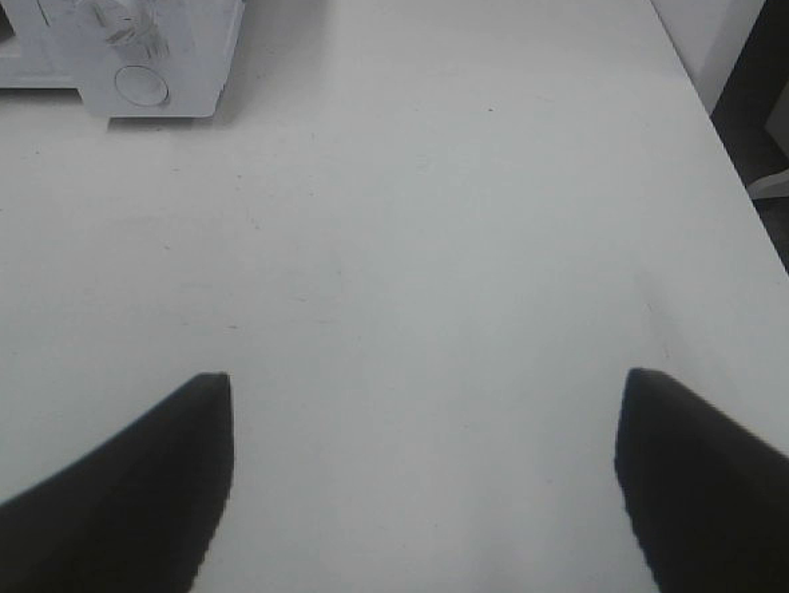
The round button near 139,85 sits 17 inches from the gripper's fingertips.
